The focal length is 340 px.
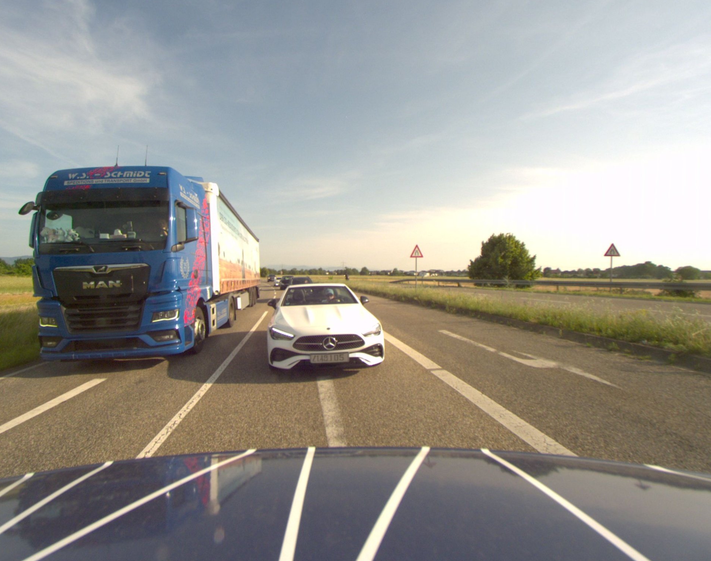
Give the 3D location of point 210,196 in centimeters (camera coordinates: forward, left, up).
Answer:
(808, 367, 213)

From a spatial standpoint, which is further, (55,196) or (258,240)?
(258,240)

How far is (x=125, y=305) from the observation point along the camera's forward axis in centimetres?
528

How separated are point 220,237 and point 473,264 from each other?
31.7 meters

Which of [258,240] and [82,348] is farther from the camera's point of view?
[258,240]

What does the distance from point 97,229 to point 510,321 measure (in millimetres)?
10866

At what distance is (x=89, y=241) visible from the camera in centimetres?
602

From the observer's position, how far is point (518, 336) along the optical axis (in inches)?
349

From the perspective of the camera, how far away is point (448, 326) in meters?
10.6

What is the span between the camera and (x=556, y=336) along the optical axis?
8232 millimetres

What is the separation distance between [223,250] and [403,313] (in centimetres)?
779

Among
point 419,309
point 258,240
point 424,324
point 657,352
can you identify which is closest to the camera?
point 657,352

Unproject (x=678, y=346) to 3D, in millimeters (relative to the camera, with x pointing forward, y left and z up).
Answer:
(6385, -5280, -1097)

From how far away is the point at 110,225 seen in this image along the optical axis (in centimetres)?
622

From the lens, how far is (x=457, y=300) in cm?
1466

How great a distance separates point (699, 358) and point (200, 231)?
359 inches

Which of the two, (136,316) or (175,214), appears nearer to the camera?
(136,316)

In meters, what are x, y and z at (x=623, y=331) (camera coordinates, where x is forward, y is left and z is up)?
(7.60, -5.31, -1.03)

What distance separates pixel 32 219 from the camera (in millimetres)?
4975

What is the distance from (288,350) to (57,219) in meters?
4.68

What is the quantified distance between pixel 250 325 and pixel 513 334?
7915mm

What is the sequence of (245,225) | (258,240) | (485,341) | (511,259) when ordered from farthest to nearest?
(511,259) → (258,240) → (245,225) → (485,341)

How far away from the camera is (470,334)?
29.9 ft
